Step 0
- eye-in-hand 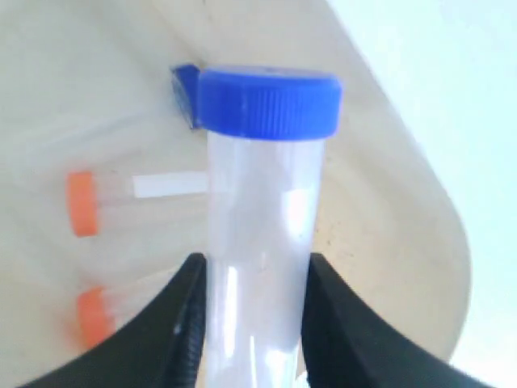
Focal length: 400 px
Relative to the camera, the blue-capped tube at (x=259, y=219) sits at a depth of 0.090 m.
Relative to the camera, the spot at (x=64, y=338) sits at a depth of 0.237 m.
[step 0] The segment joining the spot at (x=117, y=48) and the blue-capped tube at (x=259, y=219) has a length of 0.178 m.
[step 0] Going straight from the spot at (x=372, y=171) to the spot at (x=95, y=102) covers 0.186 m.
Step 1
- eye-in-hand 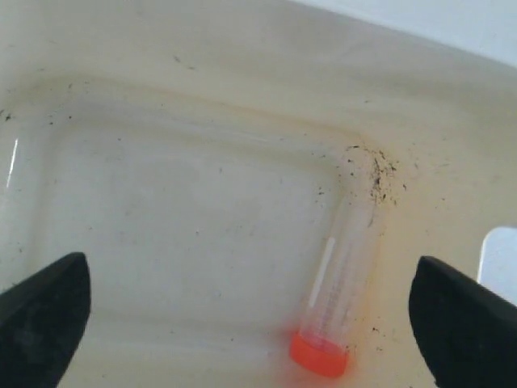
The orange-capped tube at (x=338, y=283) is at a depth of 0.255 m.
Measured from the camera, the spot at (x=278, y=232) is 0.253 m away.
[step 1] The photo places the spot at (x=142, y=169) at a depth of 0.241 m.
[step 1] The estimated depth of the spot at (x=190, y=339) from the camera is 0.245 m.
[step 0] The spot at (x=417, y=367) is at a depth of 0.065 m.
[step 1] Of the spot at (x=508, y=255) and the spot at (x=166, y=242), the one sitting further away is the spot at (x=508, y=255).
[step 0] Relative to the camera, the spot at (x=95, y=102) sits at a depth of 0.228 m.
